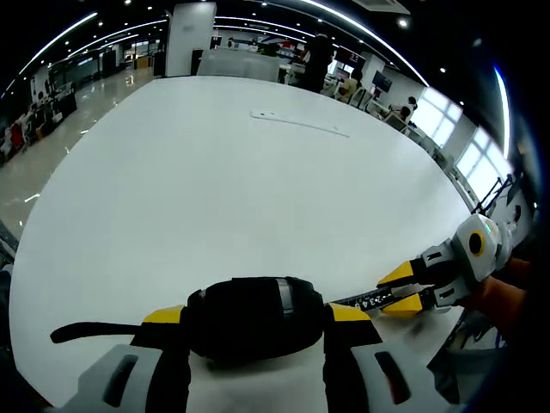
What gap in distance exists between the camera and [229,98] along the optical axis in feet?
1.51

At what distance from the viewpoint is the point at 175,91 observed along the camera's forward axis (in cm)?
46.0

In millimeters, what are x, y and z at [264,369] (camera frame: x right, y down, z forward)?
(0, 129, 118)

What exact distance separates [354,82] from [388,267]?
373.5cm

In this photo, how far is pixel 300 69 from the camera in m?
2.52

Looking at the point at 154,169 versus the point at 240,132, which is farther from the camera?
the point at 240,132

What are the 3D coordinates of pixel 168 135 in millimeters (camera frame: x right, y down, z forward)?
(-180, -157, 283)

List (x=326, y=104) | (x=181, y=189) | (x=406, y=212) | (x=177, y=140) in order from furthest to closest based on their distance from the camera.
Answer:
(x=326, y=104) > (x=406, y=212) > (x=177, y=140) > (x=181, y=189)

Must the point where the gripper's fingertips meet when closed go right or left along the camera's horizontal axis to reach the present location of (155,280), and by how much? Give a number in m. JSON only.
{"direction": "left", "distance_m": 0.105}

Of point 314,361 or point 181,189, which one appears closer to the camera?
point 314,361

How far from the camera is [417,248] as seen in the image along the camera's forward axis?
25.3 centimetres

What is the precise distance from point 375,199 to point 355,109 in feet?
3.13

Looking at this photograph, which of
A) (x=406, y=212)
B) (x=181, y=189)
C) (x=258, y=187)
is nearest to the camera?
(x=181, y=189)

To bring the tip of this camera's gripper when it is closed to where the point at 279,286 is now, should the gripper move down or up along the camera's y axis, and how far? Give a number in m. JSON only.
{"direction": "up", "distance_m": 0.024}

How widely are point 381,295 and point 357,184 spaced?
223mm

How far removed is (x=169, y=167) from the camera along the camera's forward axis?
0.767 feet

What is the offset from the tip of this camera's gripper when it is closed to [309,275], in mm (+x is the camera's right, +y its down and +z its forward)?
(45, 1, 67)

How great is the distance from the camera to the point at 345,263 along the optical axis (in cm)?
20.1

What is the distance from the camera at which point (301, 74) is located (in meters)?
2.58

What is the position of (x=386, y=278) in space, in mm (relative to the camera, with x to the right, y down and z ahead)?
(142, 68, 168)

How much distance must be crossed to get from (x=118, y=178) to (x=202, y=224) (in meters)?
0.16

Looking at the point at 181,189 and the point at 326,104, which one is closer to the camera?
the point at 181,189

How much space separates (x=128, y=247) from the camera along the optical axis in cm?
15.3

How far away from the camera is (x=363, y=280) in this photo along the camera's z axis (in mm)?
192

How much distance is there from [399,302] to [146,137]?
1.525 feet

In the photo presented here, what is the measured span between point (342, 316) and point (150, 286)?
0.16 metres

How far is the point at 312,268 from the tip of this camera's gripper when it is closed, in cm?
8.8
